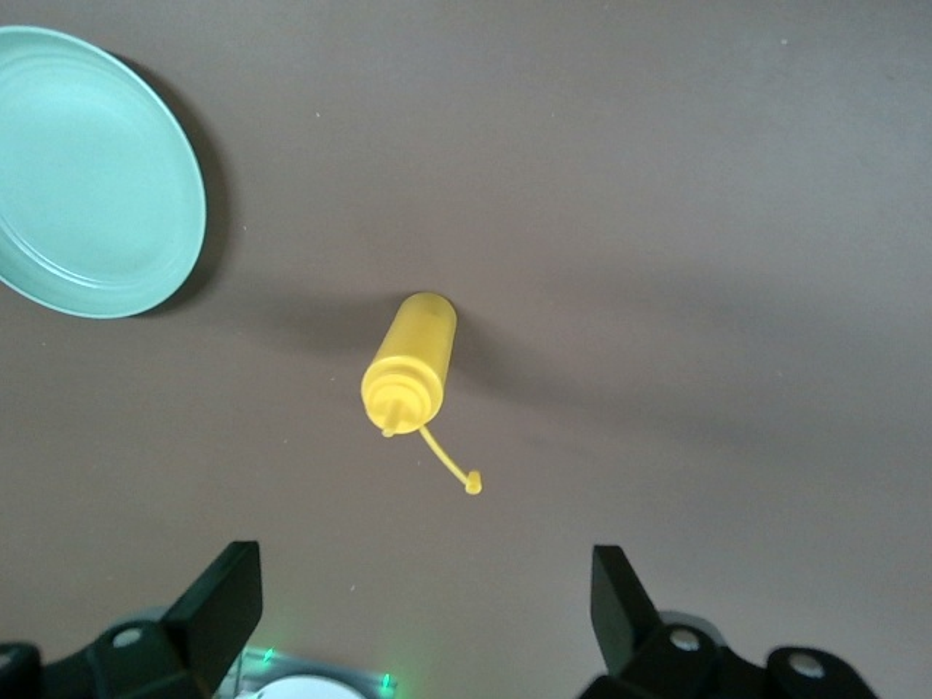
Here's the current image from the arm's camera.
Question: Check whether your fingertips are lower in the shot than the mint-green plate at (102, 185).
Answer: Yes

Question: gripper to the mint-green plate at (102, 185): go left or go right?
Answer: Left

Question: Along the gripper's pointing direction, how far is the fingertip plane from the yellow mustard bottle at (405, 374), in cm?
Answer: 15.5 centimetres

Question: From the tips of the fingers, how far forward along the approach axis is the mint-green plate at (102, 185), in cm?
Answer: 27.5 centimetres

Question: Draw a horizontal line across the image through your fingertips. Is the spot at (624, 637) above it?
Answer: No

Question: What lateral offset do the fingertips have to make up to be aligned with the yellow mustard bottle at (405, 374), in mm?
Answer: 23 millimetres to the left

